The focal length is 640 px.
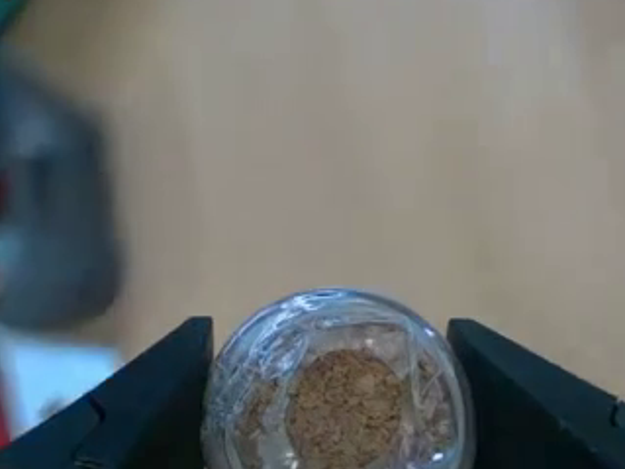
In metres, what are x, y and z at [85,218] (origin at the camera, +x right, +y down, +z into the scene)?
(-0.115, -0.008, 0.313)

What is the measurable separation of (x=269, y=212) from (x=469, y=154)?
3.82 inches

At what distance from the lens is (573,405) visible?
75 mm

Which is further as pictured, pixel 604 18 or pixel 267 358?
pixel 604 18

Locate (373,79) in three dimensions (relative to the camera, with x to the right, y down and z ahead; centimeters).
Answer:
(2.8, -7.2, 30.0)

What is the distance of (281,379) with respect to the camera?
86 mm

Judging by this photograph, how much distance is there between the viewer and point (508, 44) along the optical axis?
280 mm

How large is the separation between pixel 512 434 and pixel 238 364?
3.7 centimetres

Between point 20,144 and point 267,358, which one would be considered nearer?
point 267,358

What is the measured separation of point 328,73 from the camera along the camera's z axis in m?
0.309

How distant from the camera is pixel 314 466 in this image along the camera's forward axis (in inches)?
3.27

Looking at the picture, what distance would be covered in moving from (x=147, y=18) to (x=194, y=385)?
1.042ft

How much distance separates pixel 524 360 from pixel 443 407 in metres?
0.013

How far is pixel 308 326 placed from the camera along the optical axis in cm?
8.9

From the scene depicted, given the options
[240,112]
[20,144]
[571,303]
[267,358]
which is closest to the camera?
[267,358]

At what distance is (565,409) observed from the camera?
0.074m

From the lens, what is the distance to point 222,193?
0.322 metres

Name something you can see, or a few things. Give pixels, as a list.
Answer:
- glass spice jar [334, 426]
